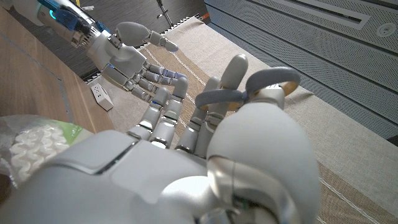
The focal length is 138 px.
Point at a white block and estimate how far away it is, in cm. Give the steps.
Position in the image: (100, 93)
Edge pixels: (94, 85), (109, 110)
Span in pixels = sqrt((109 - 94)^2 + (110 - 85)^2) = 29 px
True span ≈ 15.6 cm
Distance = focal length * true span / span in pixels = 138 * 15.6 / 29 = 74.2 cm
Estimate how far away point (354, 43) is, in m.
0.960
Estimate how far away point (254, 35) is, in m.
1.551
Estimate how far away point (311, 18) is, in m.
1.077
